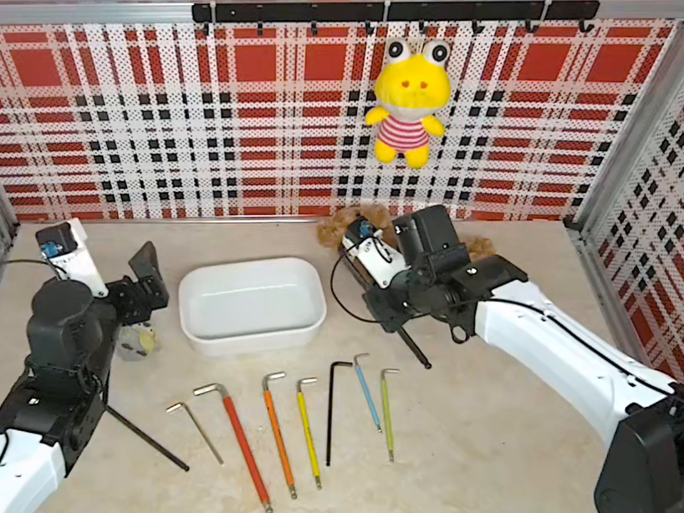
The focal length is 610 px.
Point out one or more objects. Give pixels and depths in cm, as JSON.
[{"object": "orange handled hex key", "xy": [278, 434], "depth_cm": 94.3}, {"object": "red handled hex key", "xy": [234, 420], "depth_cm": 95.7}, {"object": "yellow handled hex key", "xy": [307, 424], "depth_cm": 95.5}, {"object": "small silver hex key", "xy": [179, 404], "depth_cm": 97.7}, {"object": "long black hex key", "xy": [109, 408], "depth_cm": 97.7}, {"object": "yellow frog plush toy", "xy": [411, 84], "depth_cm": 92.9}]
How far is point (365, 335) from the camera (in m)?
1.070
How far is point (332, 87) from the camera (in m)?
1.058
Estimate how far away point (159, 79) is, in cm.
103.7
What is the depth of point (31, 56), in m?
0.993
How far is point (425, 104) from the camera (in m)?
0.948
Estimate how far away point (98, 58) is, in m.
1.003
